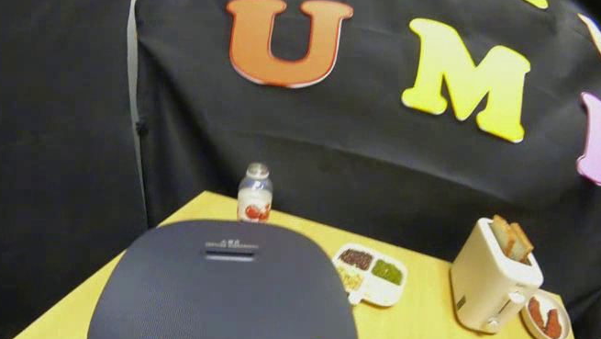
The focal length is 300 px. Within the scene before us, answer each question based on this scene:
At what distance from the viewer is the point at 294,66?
667 millimetres

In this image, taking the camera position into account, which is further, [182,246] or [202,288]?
[182,246]

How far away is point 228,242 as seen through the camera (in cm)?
24.9

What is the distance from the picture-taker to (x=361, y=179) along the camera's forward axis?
2.267 ft

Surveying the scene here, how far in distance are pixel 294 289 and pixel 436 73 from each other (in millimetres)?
643

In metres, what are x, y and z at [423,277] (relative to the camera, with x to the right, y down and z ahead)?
(0.259, 0.230, 0.519)

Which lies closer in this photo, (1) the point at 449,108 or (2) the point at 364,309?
(2) the point at 364,309

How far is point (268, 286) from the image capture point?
20.5cm

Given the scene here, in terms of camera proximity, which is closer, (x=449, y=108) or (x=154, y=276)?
(x=154, y=276)

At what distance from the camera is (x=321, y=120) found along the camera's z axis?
68.4cm

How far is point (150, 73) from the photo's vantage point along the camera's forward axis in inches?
27.49

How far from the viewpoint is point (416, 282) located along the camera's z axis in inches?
19.78

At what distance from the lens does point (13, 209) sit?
430 millimetres

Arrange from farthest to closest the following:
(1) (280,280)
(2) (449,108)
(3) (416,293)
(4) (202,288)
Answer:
(2) (449,108)
(3) (416,293)
(1) (280,280)
(4) (202,288)

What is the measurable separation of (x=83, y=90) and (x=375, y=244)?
0.812 metres

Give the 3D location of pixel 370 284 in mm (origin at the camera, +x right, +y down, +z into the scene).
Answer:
(128, 217, 462)

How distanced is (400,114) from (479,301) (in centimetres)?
47.1

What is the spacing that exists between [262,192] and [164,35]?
583mm

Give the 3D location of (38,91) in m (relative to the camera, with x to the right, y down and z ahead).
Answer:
(-0.563, -0.253, 0.448)

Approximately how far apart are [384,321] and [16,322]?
3.063 feet

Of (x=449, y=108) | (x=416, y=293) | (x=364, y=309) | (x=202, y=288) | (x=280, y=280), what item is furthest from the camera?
(x=449, y=108)

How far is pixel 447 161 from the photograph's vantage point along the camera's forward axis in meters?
0.646

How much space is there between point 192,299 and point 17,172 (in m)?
0.625
